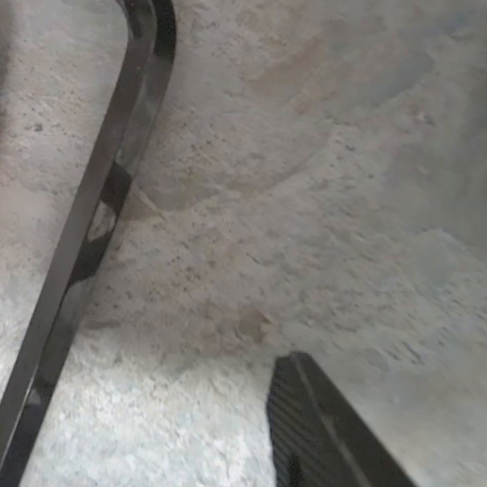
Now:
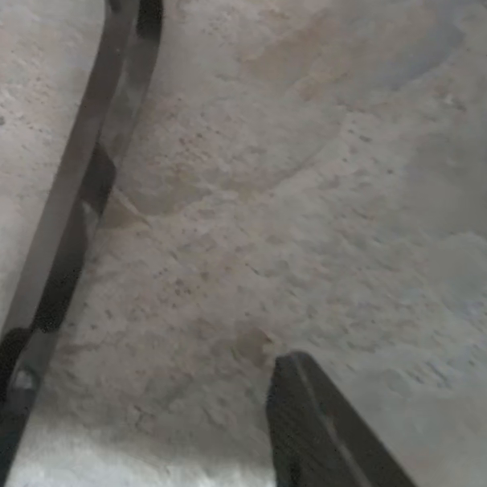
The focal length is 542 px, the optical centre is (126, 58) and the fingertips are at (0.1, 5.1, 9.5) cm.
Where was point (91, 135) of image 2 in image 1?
[114, 140]
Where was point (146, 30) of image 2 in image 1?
[162, 52]
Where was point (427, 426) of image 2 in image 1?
[402, 398]
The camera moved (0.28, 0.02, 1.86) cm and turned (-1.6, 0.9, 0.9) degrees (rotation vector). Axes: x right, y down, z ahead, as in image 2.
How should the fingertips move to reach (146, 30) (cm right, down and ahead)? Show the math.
Match in image 1: (162, 52)
Lens distortion: small
With the camera's turn undone = (162, 52) rotated by (1.6, -0.9, -0.9) degrees = (153, 36)
Shift in x = 153 - 146 = 7 px, too small to triangulate
Depth ~ 9.6 cm
Right of the camera = (x - centre x) * depth / focal length = (146 - 126) * 9.6 / 542 = 0.4 cm
Down from the camera = (y - centre y) * depth / focal length = (30 - 58) * 9.6 / 542 = -0.5 cm
From the fingertips = (right, down, depth) - fingertips = (0.4, -0.5, 9.6) - (0.1, 5.1, 9.5) = (0.3, -5.6, 0.1) cm
Between the fingers? no
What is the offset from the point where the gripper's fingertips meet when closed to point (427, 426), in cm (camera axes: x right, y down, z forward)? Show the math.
Match in image 1: (402, 398)
Lens distortion: small
With the camera's turn undone = (402, 398) rotated by (1.6, -0.9, -0.9) degrees = (392, 371)
Shift in y = 371 - 426 = -55 px
Pixels from centre = 371 - 58 = 313 px
Depth = (focal length * move down - pixels from centre * move ahead) / shift = (542 * 0.02 - 313 * 1.86) / (-55) = (10.84 - 582.18) / (-55) = -571.34 / (-55) = 10.4 cm
Right of the camera ~ 5.8 cm
Down from the camera ~ 6.6 cm
From the fingertips = (right, down, depth) - fingertips = (5.8, 6.6, 10.4) - (0.1, 5.1, 9.5) = (5.7, 1.5, 0.9) cm
Between the fingers? no
